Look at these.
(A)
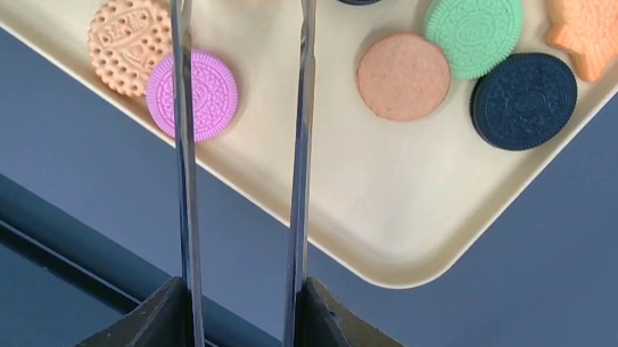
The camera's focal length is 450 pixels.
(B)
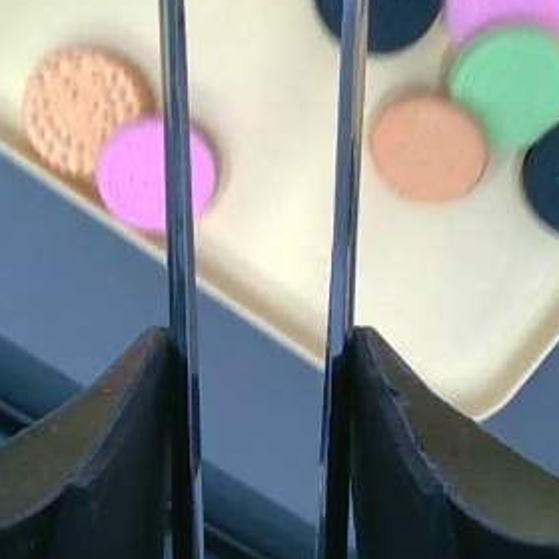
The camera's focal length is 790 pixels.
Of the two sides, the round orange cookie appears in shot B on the left.
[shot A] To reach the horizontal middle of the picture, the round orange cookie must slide left.
